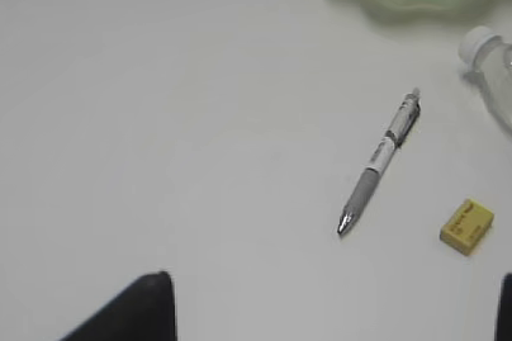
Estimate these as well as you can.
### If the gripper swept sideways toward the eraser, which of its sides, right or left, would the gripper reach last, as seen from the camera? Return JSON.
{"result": "right"}

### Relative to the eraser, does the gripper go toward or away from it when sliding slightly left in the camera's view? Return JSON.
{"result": "away from"}

